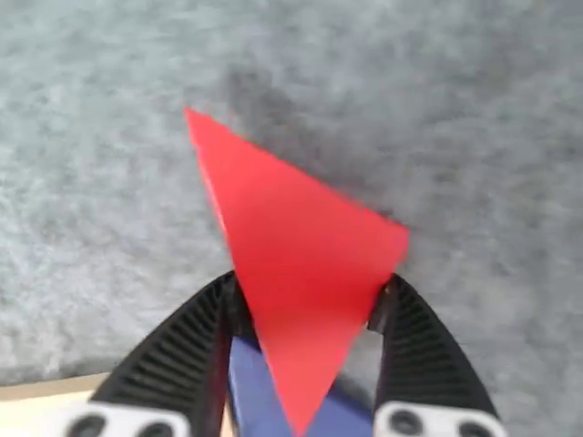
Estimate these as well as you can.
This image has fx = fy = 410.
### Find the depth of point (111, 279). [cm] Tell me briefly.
The depth is 12.5 cm.

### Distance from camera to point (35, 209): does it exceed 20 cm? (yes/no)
No.

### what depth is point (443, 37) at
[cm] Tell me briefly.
Point (443, 37) sits about 10.0 cm away.

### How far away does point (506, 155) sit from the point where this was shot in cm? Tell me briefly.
Somewhere near 10.8 cm.

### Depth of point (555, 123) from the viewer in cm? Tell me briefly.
The camera is 10.5 cm from point (555, 123).

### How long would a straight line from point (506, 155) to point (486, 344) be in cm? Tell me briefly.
I get 5.7 cm.

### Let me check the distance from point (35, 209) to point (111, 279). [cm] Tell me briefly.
Looks like 2.9 cm.

